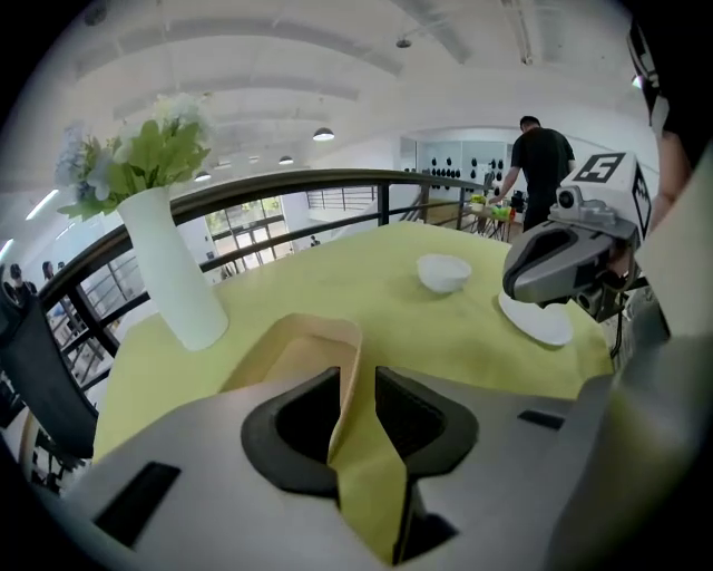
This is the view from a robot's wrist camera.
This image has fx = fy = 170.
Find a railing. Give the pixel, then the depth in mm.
x=335, y=184, 634 millimetres
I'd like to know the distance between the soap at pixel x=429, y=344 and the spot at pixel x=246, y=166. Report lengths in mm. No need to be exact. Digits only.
Can't see any soap.
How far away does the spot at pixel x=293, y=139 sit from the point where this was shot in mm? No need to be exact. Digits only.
4026
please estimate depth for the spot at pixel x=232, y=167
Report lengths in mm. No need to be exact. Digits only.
3739
